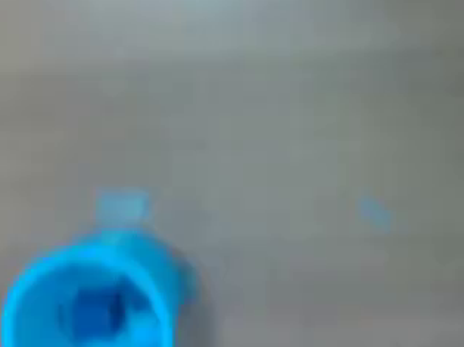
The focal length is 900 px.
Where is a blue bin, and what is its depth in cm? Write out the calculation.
Location: (92, 310)
Edges: (4, 303), (174, 340)
Size in the image = sqrt((174 - 4)**2 + (340 - 303)**2) = 174 px
Actual size ~ 10.0 cm
Distance from the camera = focal length * actual size / size in the image = 900 * 10.0 / 174 = 51.7 cm
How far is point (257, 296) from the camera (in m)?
0.57
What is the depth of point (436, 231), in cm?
55.6
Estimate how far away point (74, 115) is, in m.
0.56
